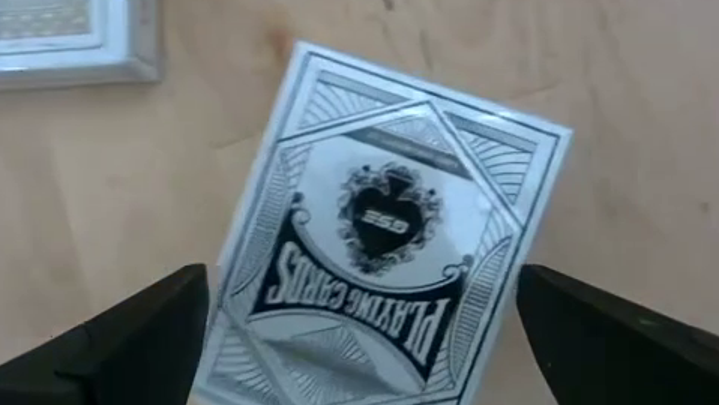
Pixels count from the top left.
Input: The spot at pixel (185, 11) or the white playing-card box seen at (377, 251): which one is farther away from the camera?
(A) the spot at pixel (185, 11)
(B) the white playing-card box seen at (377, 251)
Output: A
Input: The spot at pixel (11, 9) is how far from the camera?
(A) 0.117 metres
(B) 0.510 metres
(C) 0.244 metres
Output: A
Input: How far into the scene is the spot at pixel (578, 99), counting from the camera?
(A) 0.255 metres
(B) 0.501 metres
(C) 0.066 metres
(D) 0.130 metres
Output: D
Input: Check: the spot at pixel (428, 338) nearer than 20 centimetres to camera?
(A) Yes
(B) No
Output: A
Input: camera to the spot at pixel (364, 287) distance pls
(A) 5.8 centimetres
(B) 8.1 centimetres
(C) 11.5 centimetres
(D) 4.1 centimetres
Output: C
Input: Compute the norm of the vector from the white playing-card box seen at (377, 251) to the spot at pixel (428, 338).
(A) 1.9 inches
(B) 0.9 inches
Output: B
